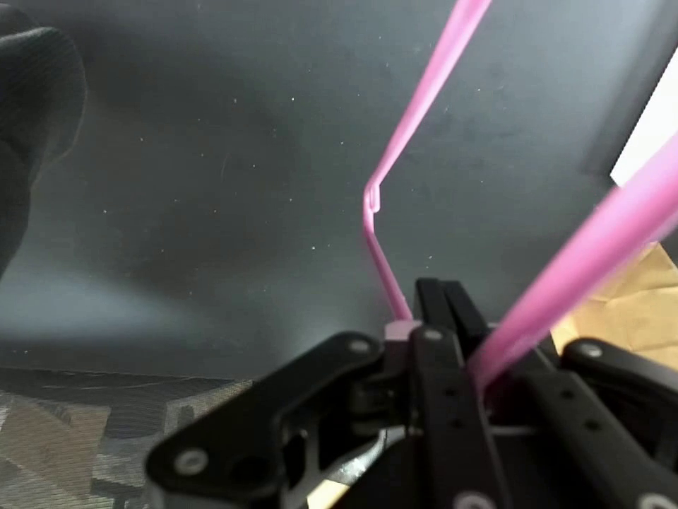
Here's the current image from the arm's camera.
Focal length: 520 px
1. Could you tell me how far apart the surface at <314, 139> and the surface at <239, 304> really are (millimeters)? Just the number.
208
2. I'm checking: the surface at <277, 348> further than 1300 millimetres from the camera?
No
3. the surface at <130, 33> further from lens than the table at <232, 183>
No
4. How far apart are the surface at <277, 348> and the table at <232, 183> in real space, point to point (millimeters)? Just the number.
226
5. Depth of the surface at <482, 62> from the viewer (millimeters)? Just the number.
411
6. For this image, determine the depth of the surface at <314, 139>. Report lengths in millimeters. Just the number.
444
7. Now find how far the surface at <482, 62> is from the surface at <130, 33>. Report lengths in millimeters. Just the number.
268
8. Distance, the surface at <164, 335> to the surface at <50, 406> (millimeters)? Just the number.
272
